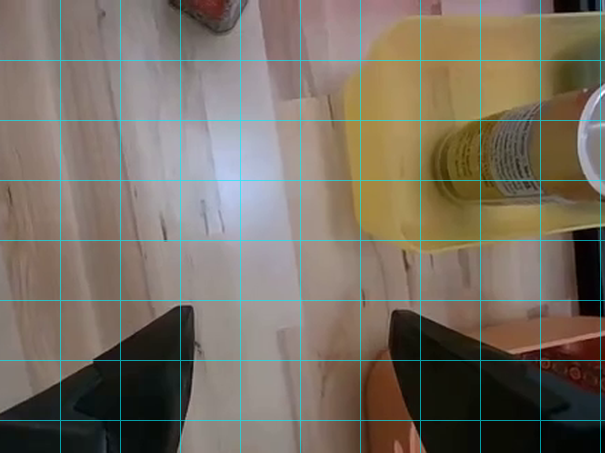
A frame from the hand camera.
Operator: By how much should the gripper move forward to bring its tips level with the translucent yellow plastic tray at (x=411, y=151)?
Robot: 22.1 cm.
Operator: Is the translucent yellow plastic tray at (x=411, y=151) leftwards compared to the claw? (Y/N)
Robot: N.
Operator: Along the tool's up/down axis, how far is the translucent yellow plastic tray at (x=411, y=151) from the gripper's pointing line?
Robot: Up: 1.0 cm.
